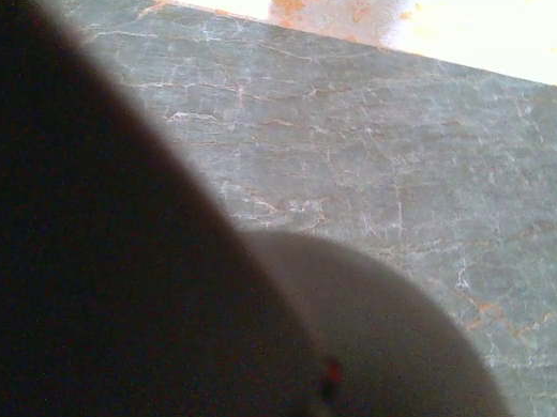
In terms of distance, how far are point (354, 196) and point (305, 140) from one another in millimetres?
66

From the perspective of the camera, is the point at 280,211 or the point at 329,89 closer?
the point at 280,211

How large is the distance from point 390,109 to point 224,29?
0.19 meters

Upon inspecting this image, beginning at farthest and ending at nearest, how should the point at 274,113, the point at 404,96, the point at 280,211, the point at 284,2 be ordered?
the point at 284,2, the point at 404,96, the point at 274,113, the point at 280,211

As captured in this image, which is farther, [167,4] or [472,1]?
[167,4]

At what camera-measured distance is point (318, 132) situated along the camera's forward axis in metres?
0.36

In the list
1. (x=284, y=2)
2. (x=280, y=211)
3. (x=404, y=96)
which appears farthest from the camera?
(x=284, y=2)

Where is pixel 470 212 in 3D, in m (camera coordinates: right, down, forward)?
(0.152, 0.003, 0.333)

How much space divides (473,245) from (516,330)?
65 mm

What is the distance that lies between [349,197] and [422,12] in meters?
0.21

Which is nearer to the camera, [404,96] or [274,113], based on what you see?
[274,113]

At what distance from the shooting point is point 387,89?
400 millimetres

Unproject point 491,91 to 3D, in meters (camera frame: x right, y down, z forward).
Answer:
(0.209, -0.116, 0.410)

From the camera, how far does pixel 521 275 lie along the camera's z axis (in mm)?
308

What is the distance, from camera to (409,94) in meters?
0.40

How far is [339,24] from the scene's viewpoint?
42.8 cm

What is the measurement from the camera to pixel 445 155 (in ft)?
1.19

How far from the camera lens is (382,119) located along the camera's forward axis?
1.242 ft

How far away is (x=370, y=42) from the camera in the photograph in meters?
0.43

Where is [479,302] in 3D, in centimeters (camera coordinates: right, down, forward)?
(14.0, 6.5, 29.4)

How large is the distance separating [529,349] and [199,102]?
31.7 cm

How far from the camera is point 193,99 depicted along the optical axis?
1.225 ft

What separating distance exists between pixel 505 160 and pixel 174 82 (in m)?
0.30
